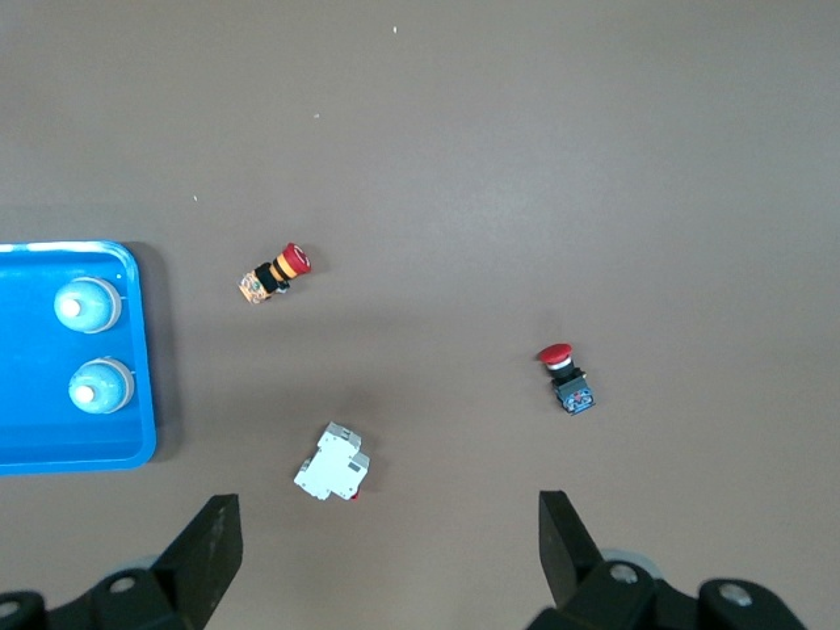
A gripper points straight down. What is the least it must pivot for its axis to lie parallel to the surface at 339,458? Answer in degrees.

84

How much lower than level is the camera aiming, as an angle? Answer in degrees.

83

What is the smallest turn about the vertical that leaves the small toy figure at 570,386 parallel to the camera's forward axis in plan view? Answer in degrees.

24

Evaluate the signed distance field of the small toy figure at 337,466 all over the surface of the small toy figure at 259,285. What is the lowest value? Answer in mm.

159

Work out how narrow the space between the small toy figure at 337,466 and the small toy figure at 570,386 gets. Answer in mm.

226

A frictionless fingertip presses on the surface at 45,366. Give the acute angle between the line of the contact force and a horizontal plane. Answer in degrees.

90

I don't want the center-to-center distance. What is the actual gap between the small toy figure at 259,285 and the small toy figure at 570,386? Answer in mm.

277

